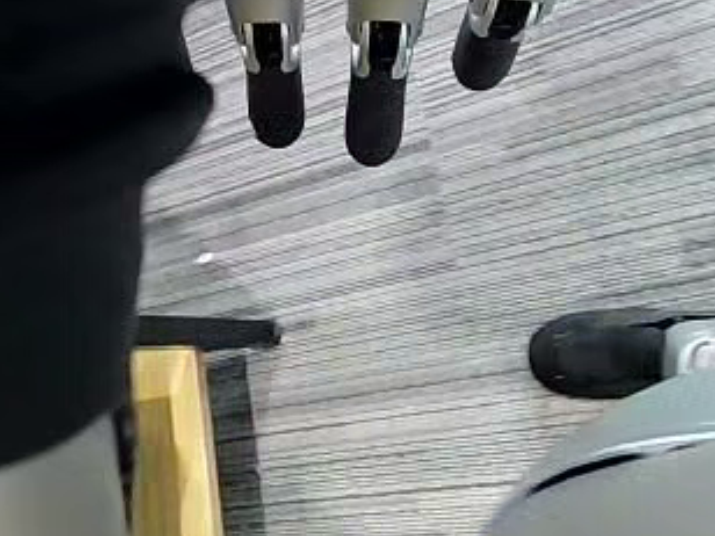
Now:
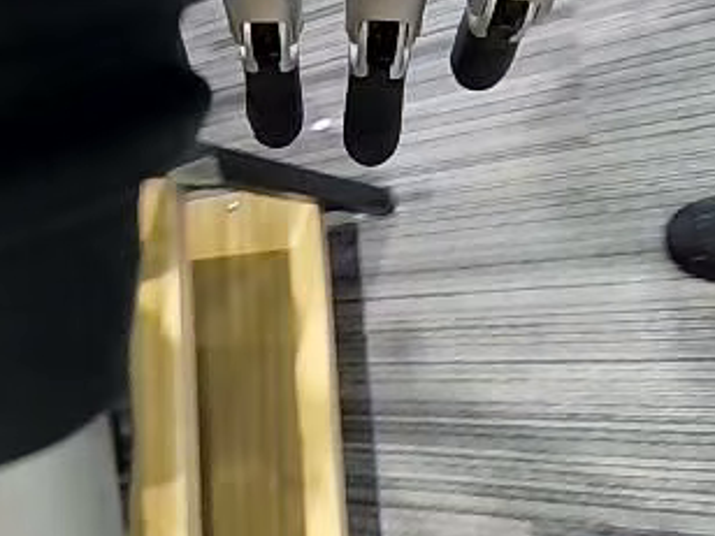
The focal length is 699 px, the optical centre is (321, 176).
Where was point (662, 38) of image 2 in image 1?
[507, 167]
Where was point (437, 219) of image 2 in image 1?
[321, 348]
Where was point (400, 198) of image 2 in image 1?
[285, 328]
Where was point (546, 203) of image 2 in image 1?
[420, 326]
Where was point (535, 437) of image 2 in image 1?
out of view
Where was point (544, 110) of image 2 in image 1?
[411, 236]
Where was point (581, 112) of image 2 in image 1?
[444, 238]
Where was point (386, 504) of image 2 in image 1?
out of view
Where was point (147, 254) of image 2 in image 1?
hidden
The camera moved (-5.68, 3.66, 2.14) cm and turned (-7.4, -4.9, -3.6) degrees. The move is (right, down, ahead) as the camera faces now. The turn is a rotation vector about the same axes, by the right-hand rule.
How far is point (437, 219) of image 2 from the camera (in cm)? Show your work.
Same point in image 1: (321, 348)
Lens distortion: small
Corrected for the turn = (321, 348) rotated by (7.4, 4.9, 3.6) degrees = (372, 257)
Shift in x = 372 - 437 = -65 px
Pixels from centre = 372 - 321 = 51 px
Depth = (focal length · move right - pixels from centre · move ahead) / shift = (699 · (-5.68) - 51 · 2.14) / (-65) = (-3970.32 - 109.14) / (-65) = -4079.46 / (-65) = 62.8 cm
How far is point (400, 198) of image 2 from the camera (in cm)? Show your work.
Same point in image 1: (285, 328)
Lens distortion: small
Corrected for the turn = (285, 328) rotated by (7.4, 4.9, 3.6) degrees = (339, 235)
Shift in x = 339 - 400 = -61 px
Pixels from centre = 339 - 321 = 18 px
Depth = (focal length · move right - pixels from centre · move ahead) / shift = (699 · (-5.68) - 18 · 2.14) / (-61) = (-3970.32 - 38.52) / (-61) = -4008.84 / (-61) = 65.7 cm
